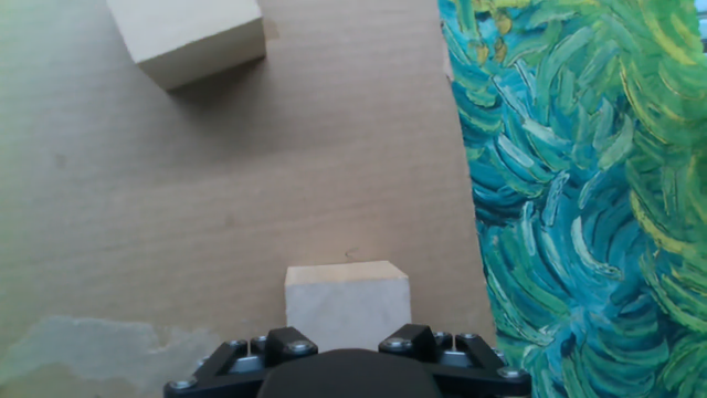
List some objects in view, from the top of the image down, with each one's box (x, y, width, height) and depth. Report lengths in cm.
- blue green painting: [439, 0, 268, 398]; 32.5 cm
- brown cardboard sheet: [0, 0, 493, 398]; 27.7 cm

